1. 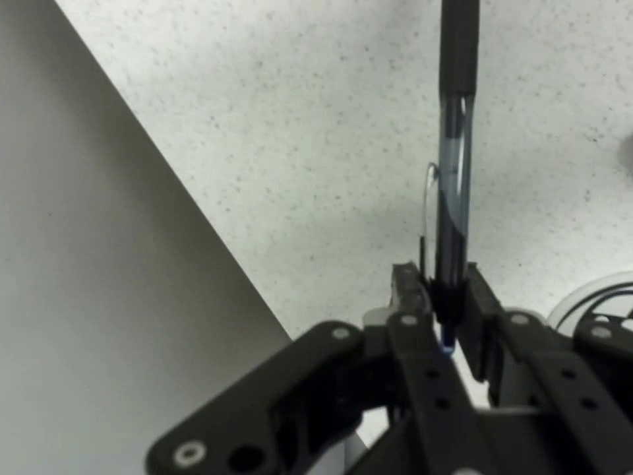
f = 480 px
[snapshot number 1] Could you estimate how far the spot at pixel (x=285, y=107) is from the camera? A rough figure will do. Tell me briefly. 21 centimeters or so.
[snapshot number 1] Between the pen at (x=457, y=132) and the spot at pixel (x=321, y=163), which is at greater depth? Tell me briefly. The spot at pixel (x=321, y=163) is deeper.
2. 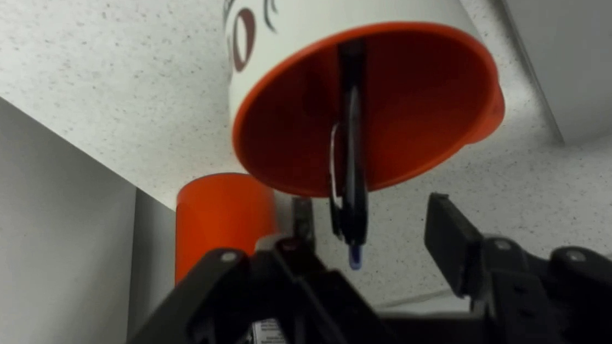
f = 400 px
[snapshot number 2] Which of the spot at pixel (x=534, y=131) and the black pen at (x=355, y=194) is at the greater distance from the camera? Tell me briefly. The spot at pixel (x=534, y=131), by depth.
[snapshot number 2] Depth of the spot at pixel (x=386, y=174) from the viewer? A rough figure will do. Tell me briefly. It's 16 centimeters away.
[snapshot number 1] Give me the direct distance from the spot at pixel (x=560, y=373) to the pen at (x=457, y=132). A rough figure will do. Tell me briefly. I get 8 centimeters.
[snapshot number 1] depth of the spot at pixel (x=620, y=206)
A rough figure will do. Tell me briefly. 23 centimeters.
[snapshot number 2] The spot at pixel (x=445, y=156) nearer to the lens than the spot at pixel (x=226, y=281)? No
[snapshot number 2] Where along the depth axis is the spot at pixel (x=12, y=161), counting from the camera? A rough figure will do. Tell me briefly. 28 centimeters from the camera.
